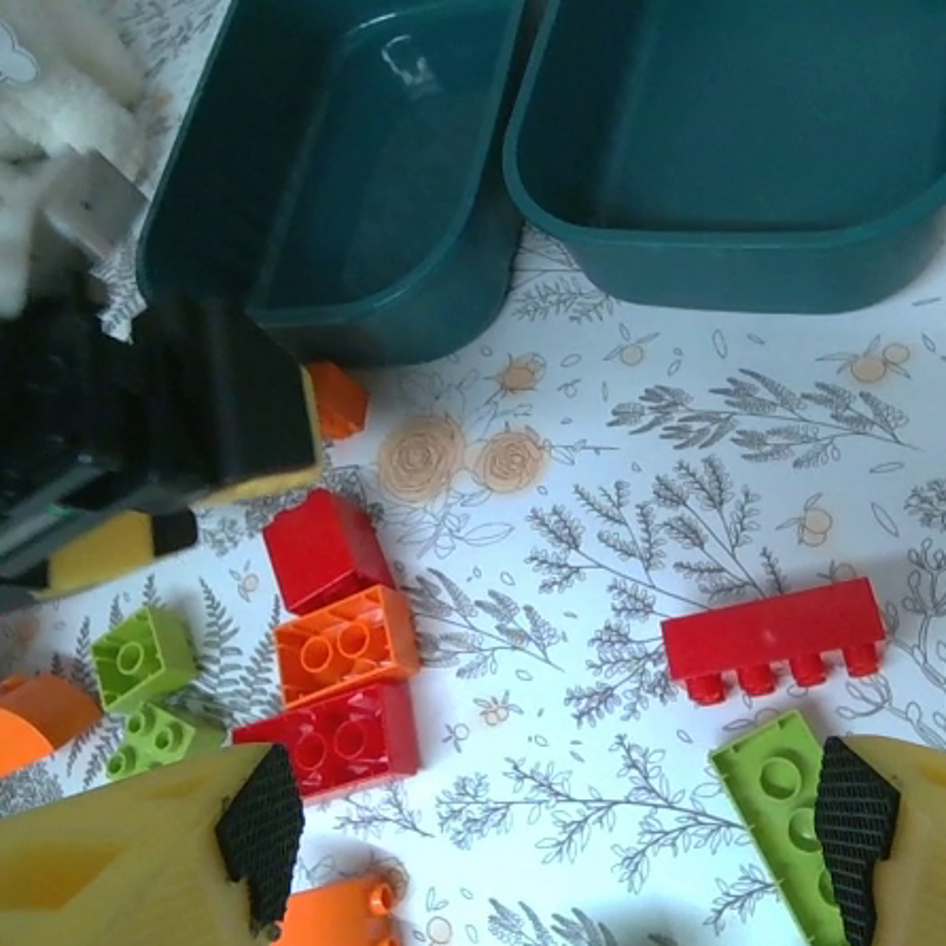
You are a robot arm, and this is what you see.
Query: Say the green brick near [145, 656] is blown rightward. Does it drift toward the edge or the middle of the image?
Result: the middle
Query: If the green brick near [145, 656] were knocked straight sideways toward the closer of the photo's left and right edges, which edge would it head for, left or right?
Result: left
